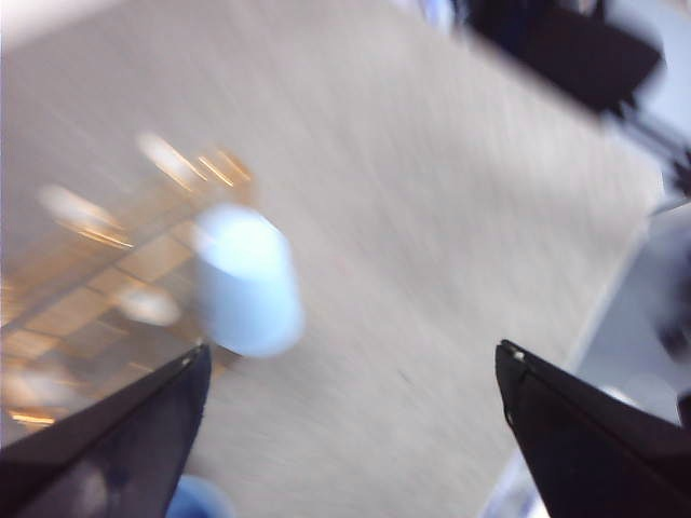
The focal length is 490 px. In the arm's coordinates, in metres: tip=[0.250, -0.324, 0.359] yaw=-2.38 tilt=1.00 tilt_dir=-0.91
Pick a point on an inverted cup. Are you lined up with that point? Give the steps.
Inverted cup: at (249, 283)
Going straight down, the gripper lands: below the picture
Gap right in the picture ~ -0.048 m
Gap up in the picture ~ 0.145 m
Picture right, in the arm's axes = (cos(yaw), sin(yaw)) = (cos(-2.38), sin(-2.38)) = (-0.724, -0.690)
Picture up, in the arm's axes = (-sin(yaw), cos(yaw)) = (0.690, -0.724)
Move = gap right * picture right + gap up * picture up = -0.048 * (-0.724, -0.690) + 0.145 * (0.690, -0.724) = (0.135, -0.072) m
Target = tip + move = (0.250, -0.324) + (0.135, -0.072) = (0.385, -0.396) m
Distance to move = sqrt(0.135**2 + (-0.072)**2) = 0.153 m
Lined up (within 0.02 m)? 0.153 >= 0.02, so no
